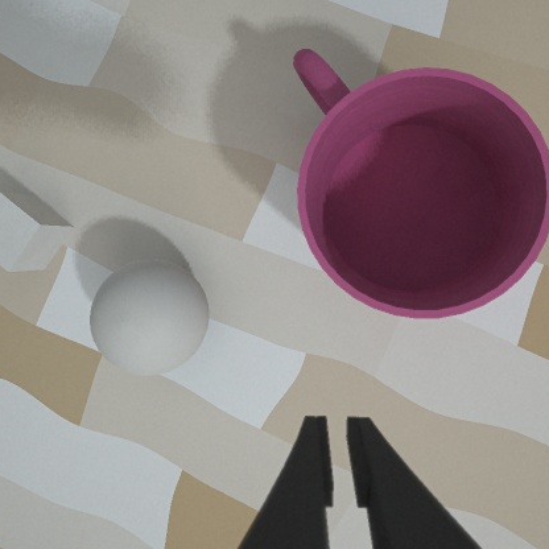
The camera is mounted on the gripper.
Q: Please check if the fingers are aligned to the mug within 39mm. (Y/N)
A: N
Q: Before approaching the block, how far must I move horizontally and vertically to be lined up (mm)?
A: 150 to the left, then 4 up
Q: You're looking through the wrist camera. How would you move to aim straight at the spot at pixel (425, 24) (mm)?
A: 58 to the right, then 109 up
Q: What left-right shift would put the TCP in line with the ball (mm)?
A: 73 to the left
Q: How far should I advance the hand so its fingertips are level with the ball (mm)? Leave out the unit.
A: 116
Q: Tool tip moves 70mm along its heading. Still short of the block afterwards? (Y/N)
A: Y
